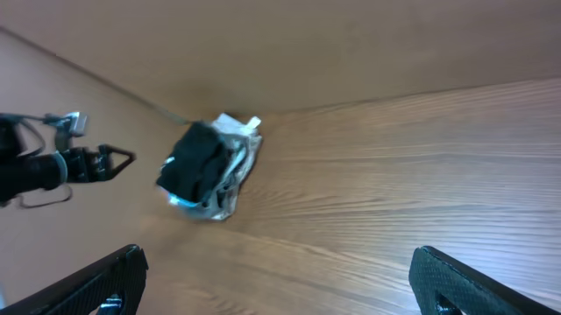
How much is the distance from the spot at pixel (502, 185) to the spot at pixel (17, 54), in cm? 120.0 cm
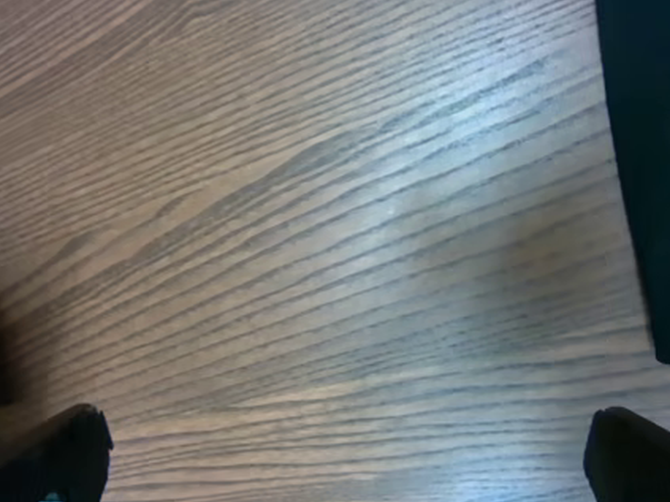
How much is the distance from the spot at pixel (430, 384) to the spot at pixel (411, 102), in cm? 13.7 cm
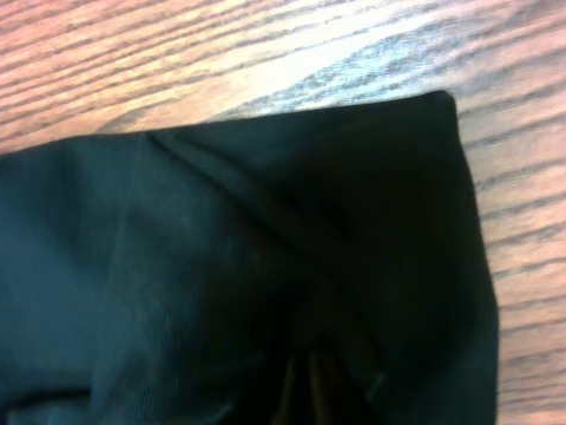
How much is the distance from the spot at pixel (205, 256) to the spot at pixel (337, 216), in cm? 4.7 cm
